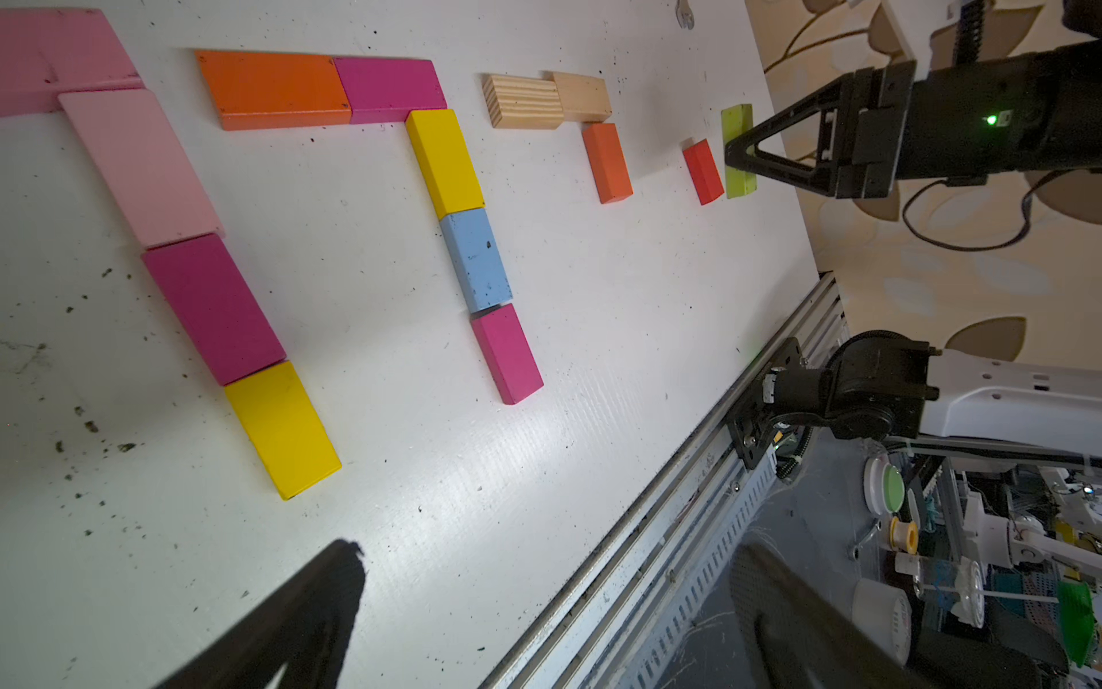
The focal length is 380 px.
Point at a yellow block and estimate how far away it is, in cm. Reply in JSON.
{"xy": [270, 400], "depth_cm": 18.3}
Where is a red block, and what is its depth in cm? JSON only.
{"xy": [698, 154], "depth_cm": 41.3}
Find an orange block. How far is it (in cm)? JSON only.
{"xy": [270, 89], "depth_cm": 19.3}
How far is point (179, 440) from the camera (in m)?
0.17
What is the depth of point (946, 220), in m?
0.53
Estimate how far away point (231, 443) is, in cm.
18.4
